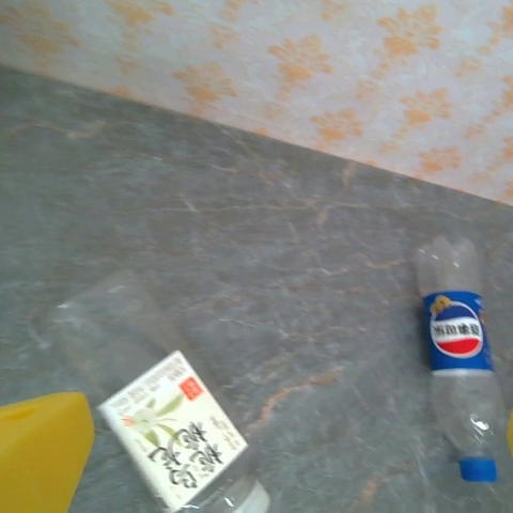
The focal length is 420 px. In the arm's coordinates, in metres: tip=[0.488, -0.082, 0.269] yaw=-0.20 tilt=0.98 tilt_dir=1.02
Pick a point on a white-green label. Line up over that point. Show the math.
White-green label: pixel (169, 422)
Where the gripper would land: (153, 438)
Error right in the image ≈ 0.008 m
Error up in the image ≈ 0.010 m
Image right, in the arm's axes = (cos(yaw), sin(yaw)) = (cos(-0.20), sin(-0.20)) = (0.980, -0.199)
Image up, in the arm's axes = (-sin(yaw), cos(yaw)) = (0.199, 0.980)
Move = error right × image right + error up × image up = 0.008 × (0.980, -0.199) + 0.010 × (0.199, 0.980) = (0.010, 0.008) m
Goal = tip + move = (0.488, -0.082) + (0.010, 0.008) = (0.498, -0.074) m
Length of the move = √(0.010² + 0.008²) = 0.013 m
Lined up already (within 0.02 m)? 0.013 < 0.02, so yes
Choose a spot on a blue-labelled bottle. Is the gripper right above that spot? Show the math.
Blue-labelled bottle: pixel (466, 392)
Where the gripper would land: (153, 438)
Error right in the image ≈ 0.270 m
Error up in the image ≈ 0.041 m
Image right, in the arm's axes = (cos(yaw), sin(yaw)) = (cos(-0.20), sin(-0.20)) = (0.980, -0.199)
Image up, in the arm's axes = (-sin(yaw), cos(yaw)) = (0.199, 0.980)
Move = error right × image right + error up × image up = 0.270 × (0.980, -0.199) + 0.041 × (0.199, 0.980) = (0.273, -0.014) m
Goal = tip + move = (0.488, -0.082) + (0.273, -0.014) = (0.761, -0.096) m
Length of the move = √(0.273² + (-0.014)²) = 0.273 m
Lined up (within 0.02 m)? 0.273 ≥ 0.02, so no
